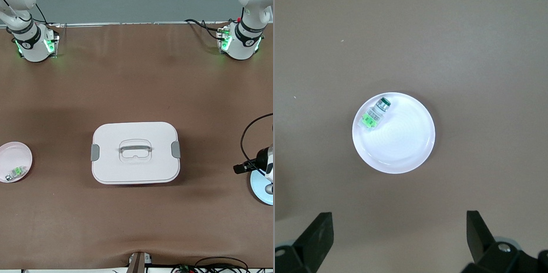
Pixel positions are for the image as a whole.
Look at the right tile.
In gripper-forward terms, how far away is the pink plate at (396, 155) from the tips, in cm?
36.1
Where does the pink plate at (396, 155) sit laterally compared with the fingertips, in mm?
left: 29
